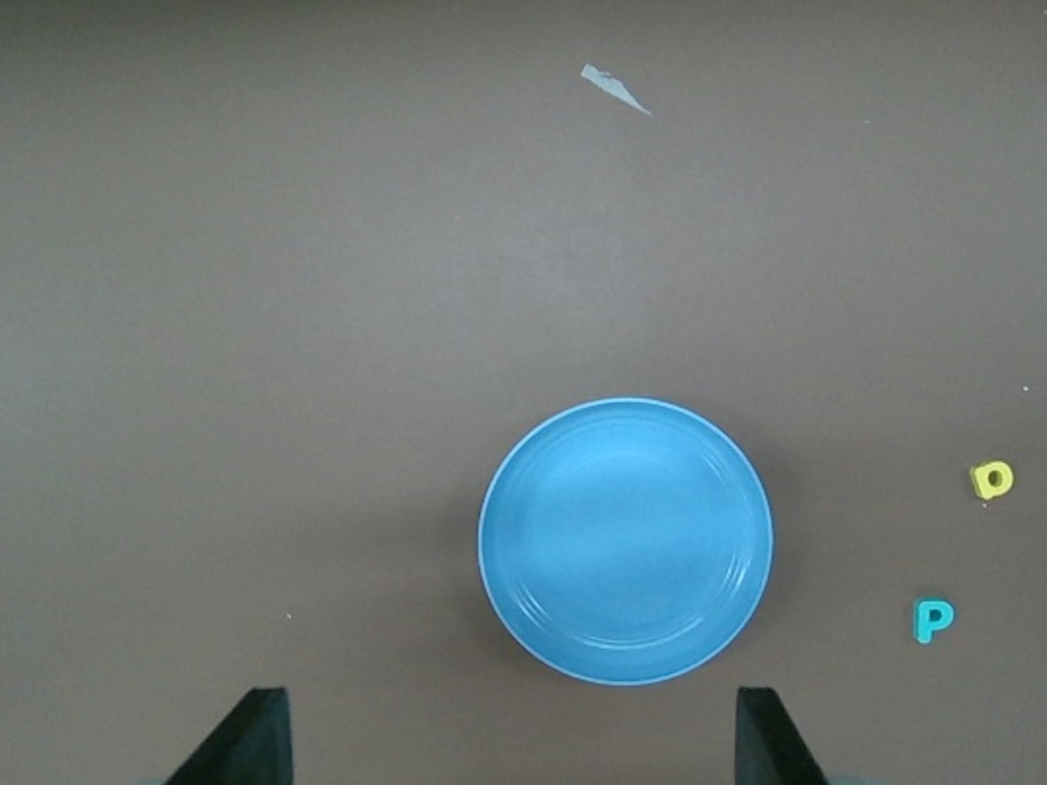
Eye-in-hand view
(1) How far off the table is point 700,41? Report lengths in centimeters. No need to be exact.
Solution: 0 cm
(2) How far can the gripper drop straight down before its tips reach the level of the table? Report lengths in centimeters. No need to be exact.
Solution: 36 cm
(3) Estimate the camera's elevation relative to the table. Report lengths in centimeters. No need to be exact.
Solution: 52 cm
